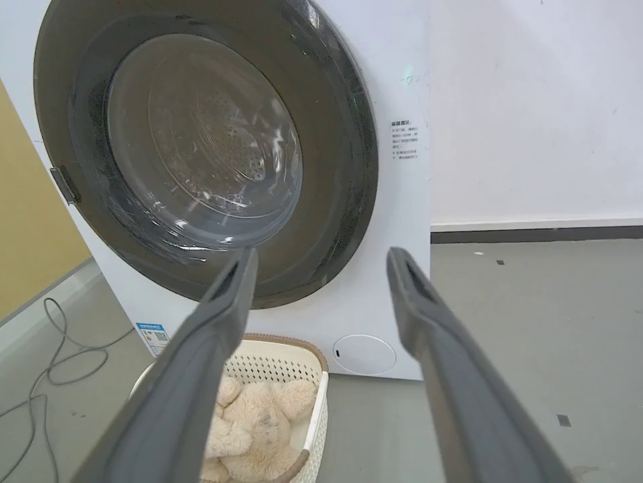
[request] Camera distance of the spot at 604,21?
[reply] 66.2cm.
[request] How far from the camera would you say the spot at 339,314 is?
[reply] 55.2cm.
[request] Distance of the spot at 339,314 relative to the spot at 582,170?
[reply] 75.0cm.
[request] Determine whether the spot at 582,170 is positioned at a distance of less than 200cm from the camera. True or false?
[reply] True.
